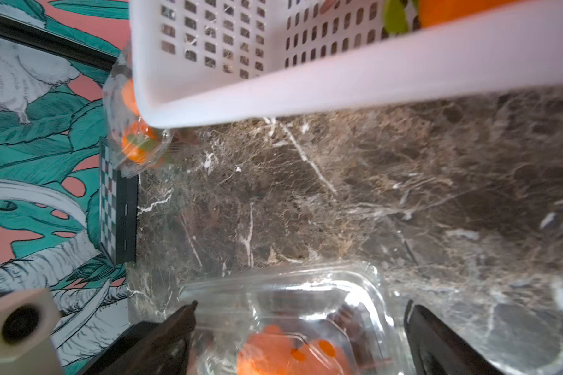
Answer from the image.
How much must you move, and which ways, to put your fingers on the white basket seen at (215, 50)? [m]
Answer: Move the gripper 0.068 meters to the left, 0.108 meters up and 0.132 meters forward.
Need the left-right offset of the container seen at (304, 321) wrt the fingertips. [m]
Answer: It comes to 0.003 meters to the right.
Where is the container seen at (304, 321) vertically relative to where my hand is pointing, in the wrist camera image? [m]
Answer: Go 0.103 meters down.
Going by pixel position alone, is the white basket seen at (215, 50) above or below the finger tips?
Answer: The white basket seen at (215, 50) appears above the finger tips in the image.
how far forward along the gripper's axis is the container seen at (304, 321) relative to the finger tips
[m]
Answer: 0.068 meters or so.
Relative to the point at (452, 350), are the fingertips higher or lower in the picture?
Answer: The fingertips are higher in the picture.
